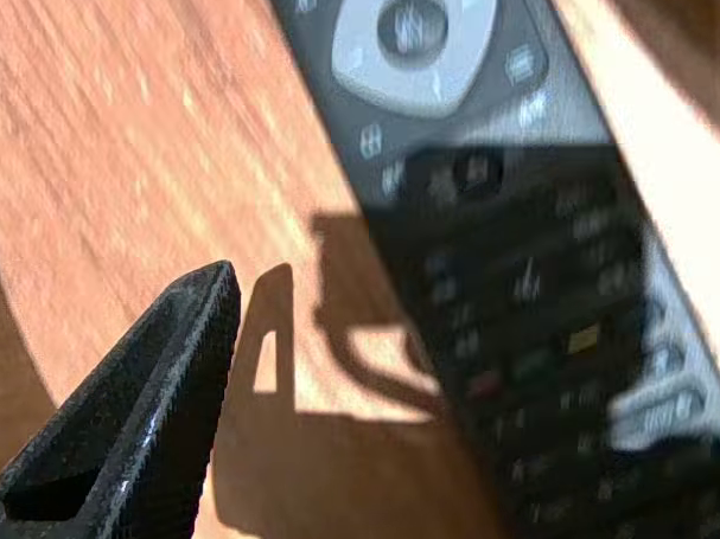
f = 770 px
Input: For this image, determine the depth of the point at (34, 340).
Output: ~19.0 cm
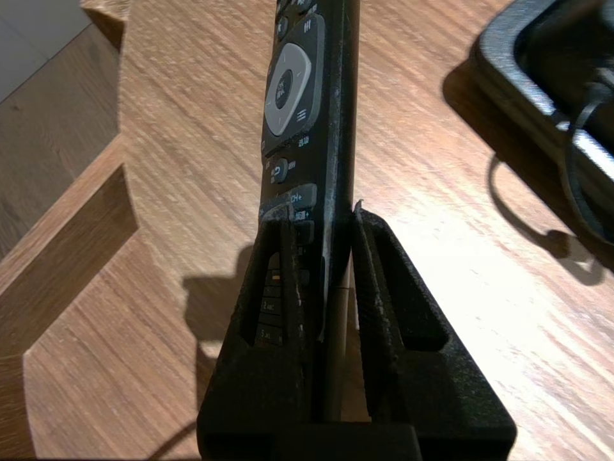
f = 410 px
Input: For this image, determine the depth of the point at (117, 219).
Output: ~24.8 cm
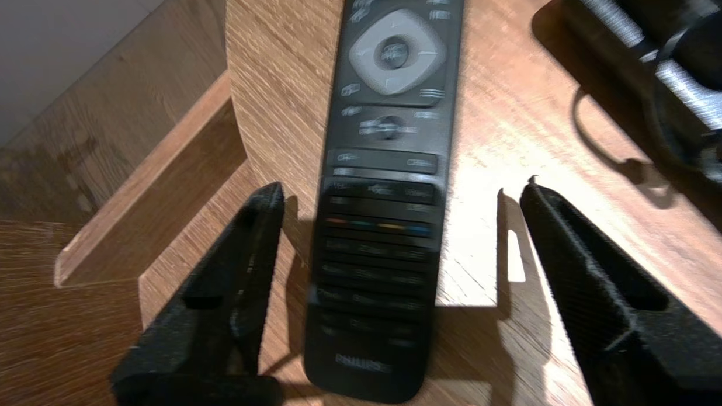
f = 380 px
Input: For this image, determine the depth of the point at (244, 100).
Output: ~17.2 cm
